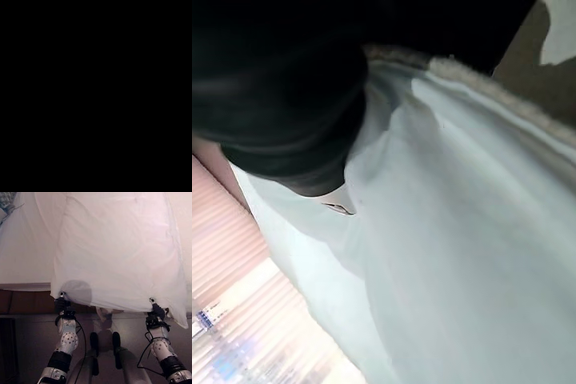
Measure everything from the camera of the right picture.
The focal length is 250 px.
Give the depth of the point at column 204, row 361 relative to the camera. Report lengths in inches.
51.0 inches
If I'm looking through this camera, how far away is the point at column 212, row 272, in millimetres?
1505 millimetres
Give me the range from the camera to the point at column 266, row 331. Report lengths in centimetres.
144.2 centimetres
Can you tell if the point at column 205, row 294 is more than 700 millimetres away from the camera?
yep
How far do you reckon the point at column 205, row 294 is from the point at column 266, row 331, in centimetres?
41.3 centimetres
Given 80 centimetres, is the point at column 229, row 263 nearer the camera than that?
nope
